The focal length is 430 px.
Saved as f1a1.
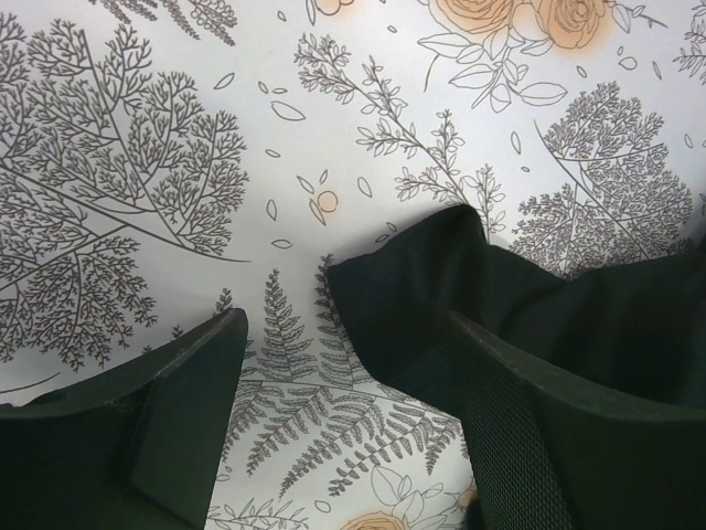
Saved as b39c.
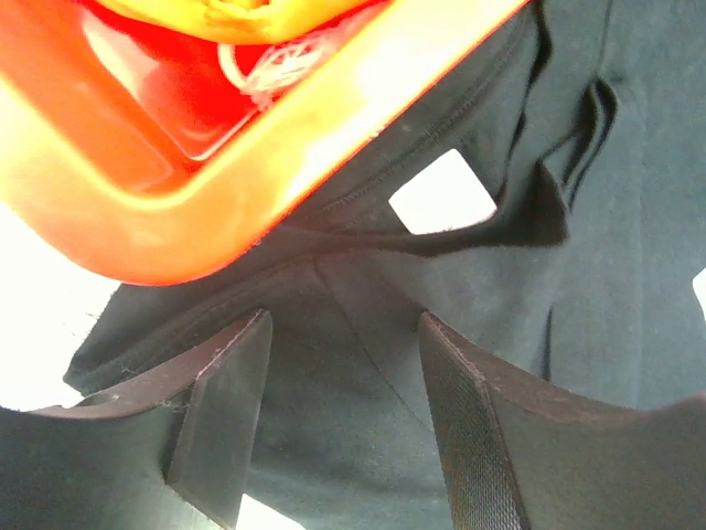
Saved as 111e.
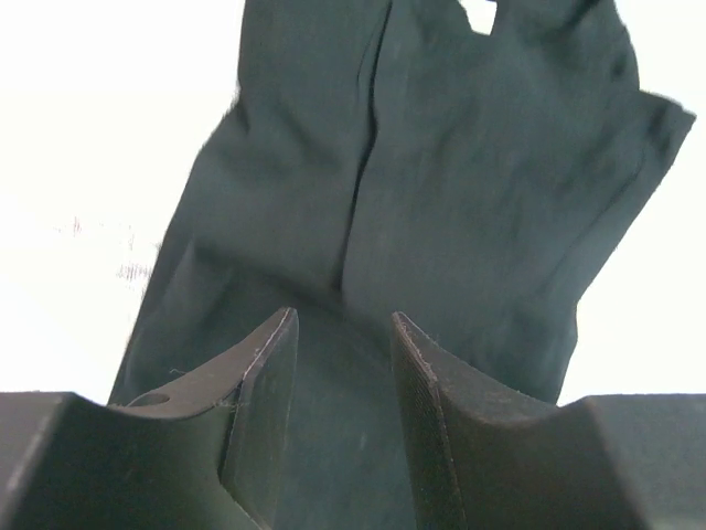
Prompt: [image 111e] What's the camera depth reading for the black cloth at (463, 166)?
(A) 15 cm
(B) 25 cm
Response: (B) 25 cm

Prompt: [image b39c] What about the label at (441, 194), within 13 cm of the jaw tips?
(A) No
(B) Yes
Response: (B) Yes

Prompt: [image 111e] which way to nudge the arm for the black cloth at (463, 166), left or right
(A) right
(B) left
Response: (A) right

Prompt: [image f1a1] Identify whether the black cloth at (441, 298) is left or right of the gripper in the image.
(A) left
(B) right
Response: (B) right

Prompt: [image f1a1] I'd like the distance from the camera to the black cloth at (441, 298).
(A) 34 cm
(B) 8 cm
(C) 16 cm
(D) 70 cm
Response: (C) 16 cm

